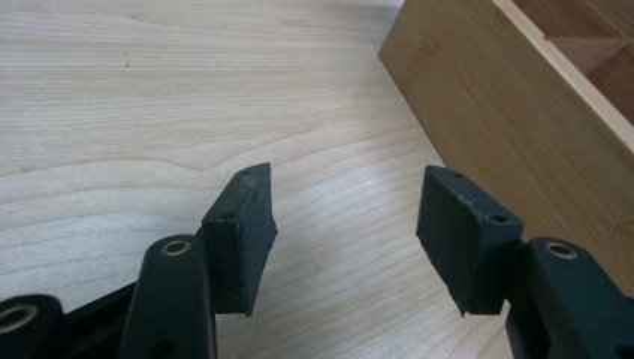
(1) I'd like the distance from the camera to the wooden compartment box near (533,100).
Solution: 13.7 cm
